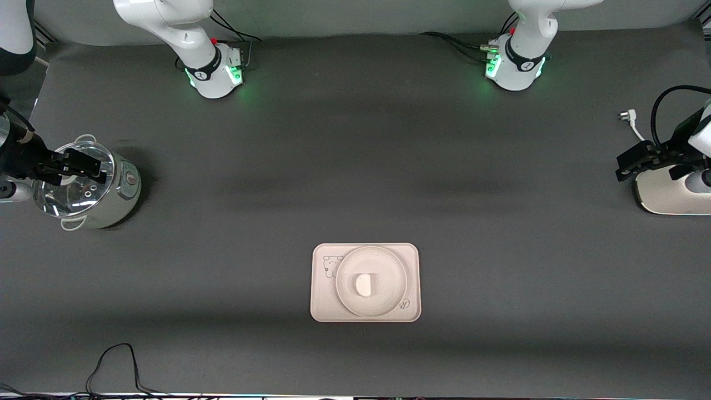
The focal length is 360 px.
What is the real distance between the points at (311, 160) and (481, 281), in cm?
62.8
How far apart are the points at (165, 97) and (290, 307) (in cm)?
86.6
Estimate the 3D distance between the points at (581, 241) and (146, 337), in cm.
125.0
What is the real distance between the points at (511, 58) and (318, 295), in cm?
93.2
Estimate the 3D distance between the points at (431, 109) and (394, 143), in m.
0.179
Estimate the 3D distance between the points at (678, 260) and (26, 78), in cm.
346.1
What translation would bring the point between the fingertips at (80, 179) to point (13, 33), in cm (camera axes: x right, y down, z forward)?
10.7, -16.4, -24.8
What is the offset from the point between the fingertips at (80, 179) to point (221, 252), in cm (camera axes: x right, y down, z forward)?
12.7, 19.4, 38.4
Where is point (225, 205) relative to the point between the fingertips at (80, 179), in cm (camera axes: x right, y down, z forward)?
12.0, 5.6, 43.7
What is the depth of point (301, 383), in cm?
94.3
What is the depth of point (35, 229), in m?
1.129
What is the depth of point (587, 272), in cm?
100.5
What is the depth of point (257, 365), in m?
0.961
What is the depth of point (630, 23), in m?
1.290
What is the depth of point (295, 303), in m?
1.016
